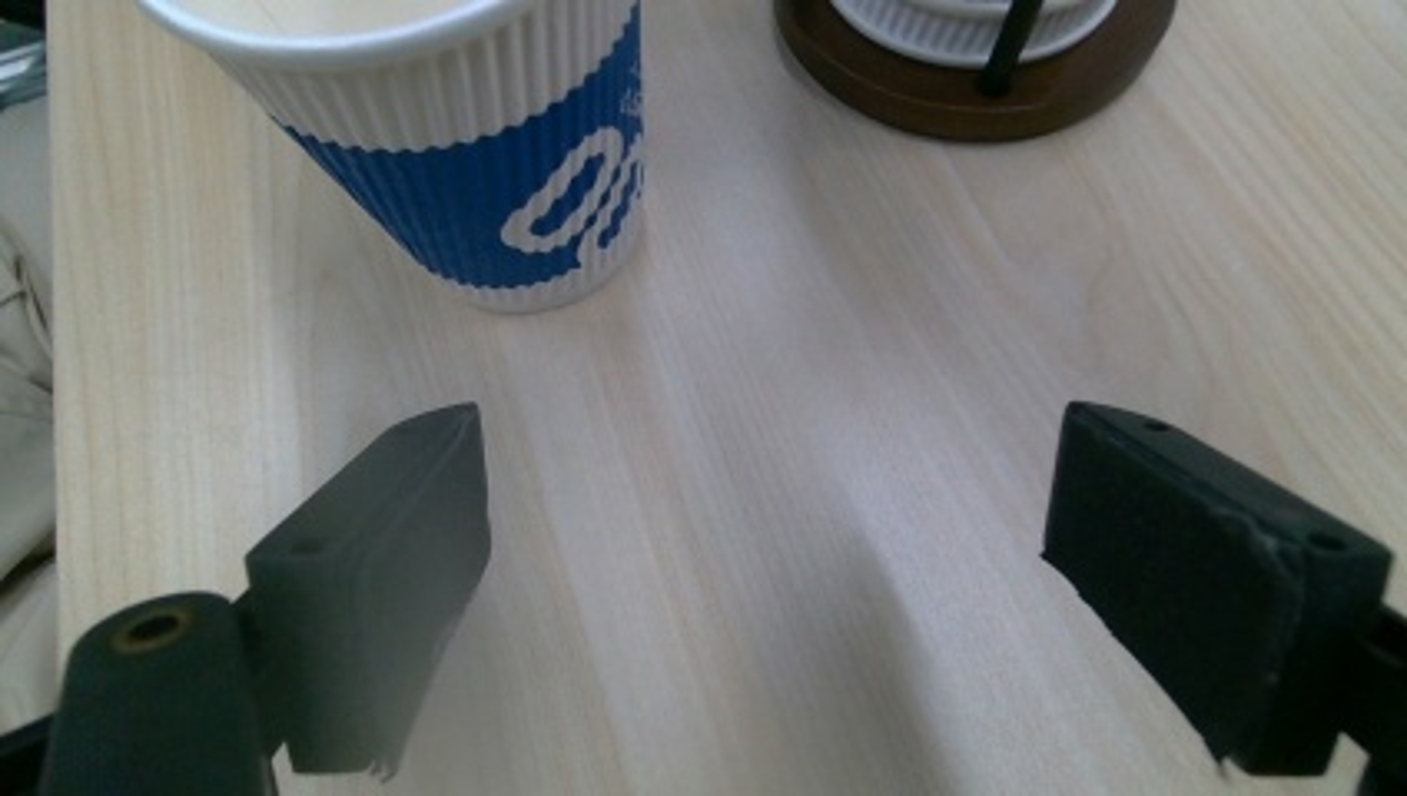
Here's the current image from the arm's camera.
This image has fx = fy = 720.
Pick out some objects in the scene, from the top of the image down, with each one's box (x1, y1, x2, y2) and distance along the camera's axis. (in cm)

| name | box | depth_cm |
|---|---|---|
| blue white paper cup | [143, 0, 644, 312] | 11.5 |
| brown wooden cup holder | [773, 0, 1175, 143] | 17.6 |

